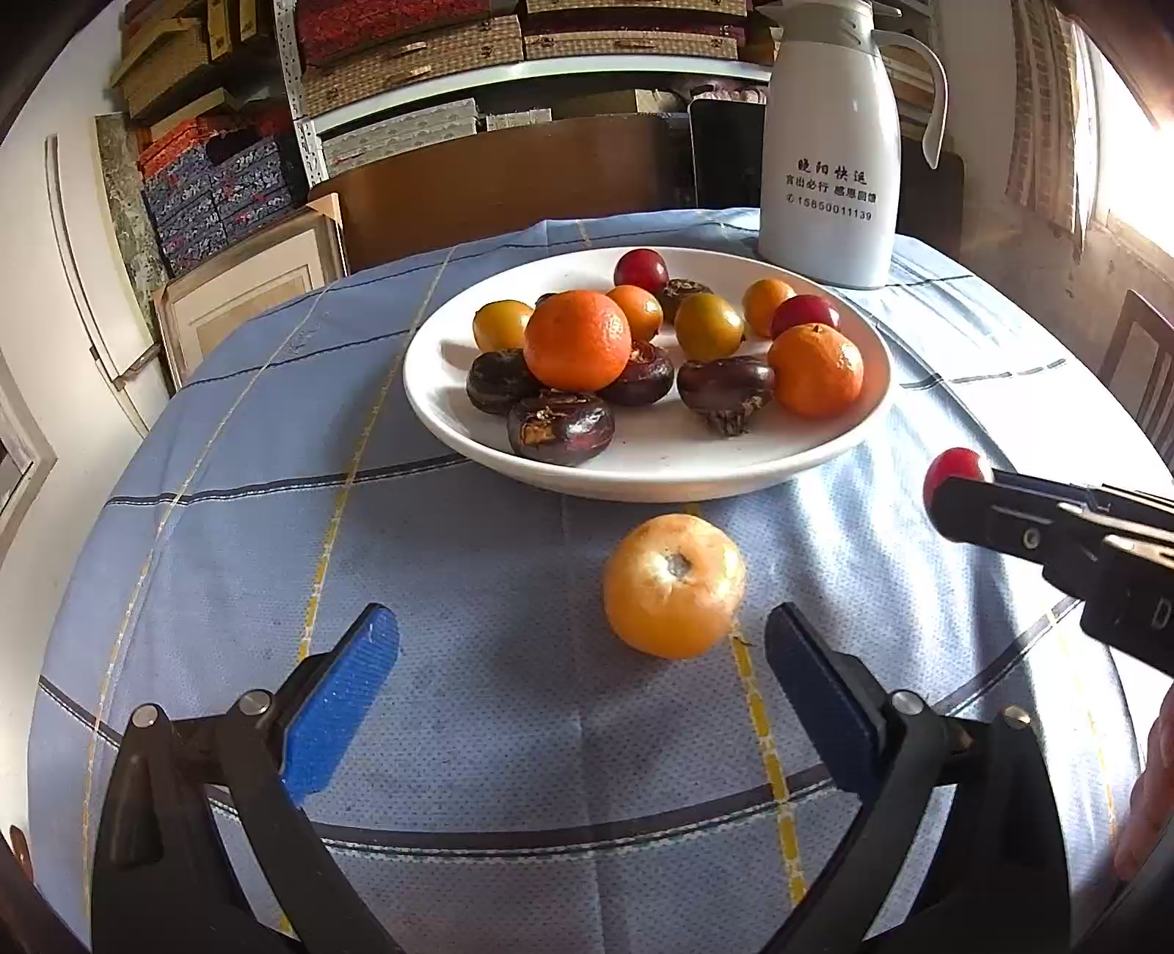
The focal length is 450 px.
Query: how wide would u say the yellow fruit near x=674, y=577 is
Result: about 1.6 in
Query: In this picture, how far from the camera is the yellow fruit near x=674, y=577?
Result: about 4.7 in
